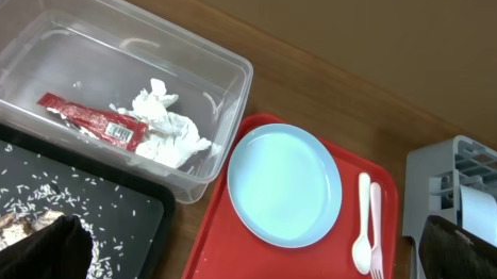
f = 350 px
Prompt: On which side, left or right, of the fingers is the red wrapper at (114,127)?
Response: Left!

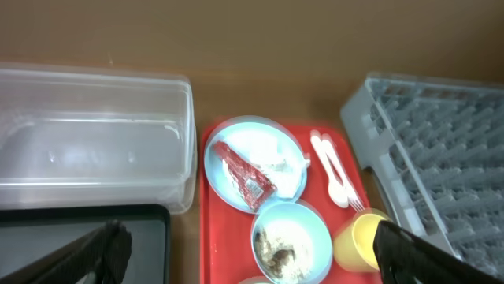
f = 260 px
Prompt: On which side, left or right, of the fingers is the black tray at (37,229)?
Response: Left!

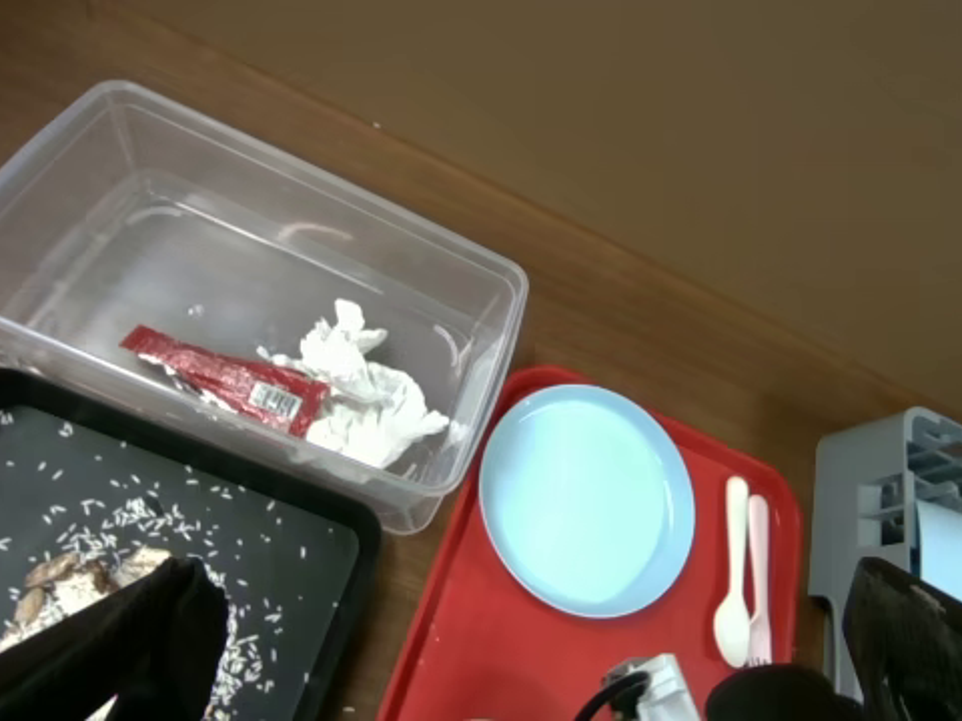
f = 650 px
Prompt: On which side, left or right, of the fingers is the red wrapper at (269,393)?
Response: Left!

